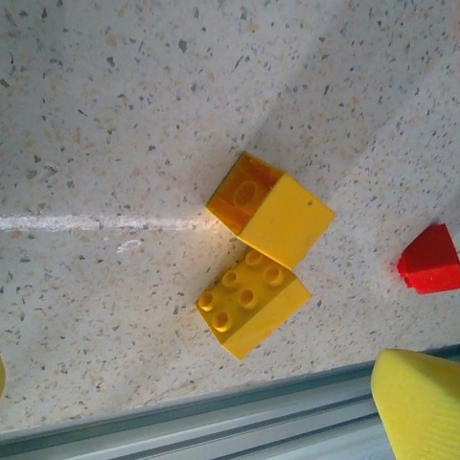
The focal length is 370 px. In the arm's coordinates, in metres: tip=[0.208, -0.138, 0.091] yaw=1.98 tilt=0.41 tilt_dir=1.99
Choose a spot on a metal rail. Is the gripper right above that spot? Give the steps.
Metal rail: at (258, 423)
Spot straight below the gripper: (111, 229)
Gap right in the picture ≈ 0.094 m
Gap up in the picture ≈ -0.183 m
Picture right, in the arm's axes = (cos(yaw), sin(yaw)) = (cos(1.98), sin(1.98)) = (-0.398, 0.917)
Picture up, in the arm's axes = (-sin(yaw), cos(yaw)) = (-0.917, -0.398)
Move = gap right × picture right + gap up × picture up = 0.094 × (-0.398, 0.917) + (-0.183) × (-0.917, -0.398) = (0.130, 0.159) m
Target = tip + move = (0.208, -0.138) + (0.130, 0.159) = (0.338, 0.021) m
Length of the move = √(0.130² + 0.159²) = 0.205 m
Lined up (within 0.02 m)? 0.205 ≥ 0.02, so no
